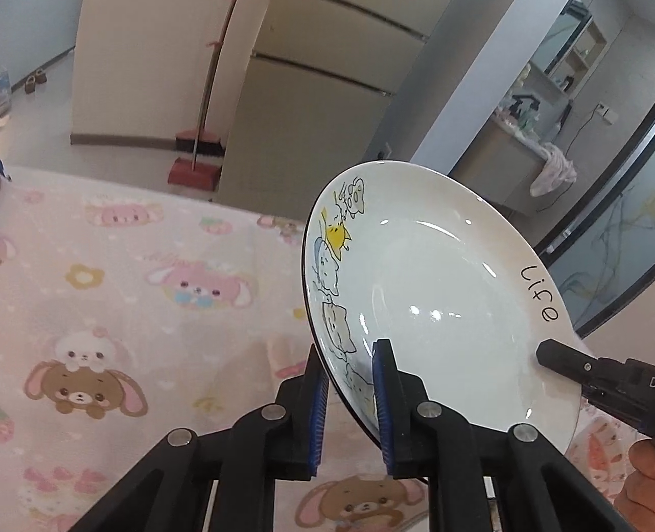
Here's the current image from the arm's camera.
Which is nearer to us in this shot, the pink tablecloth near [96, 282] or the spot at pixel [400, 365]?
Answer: The spot at pixel [400, 365].
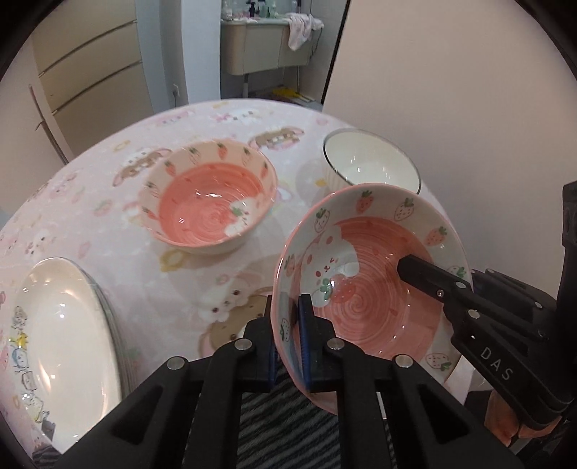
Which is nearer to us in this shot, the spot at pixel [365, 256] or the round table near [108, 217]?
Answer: The spot at pixel [365, 256].
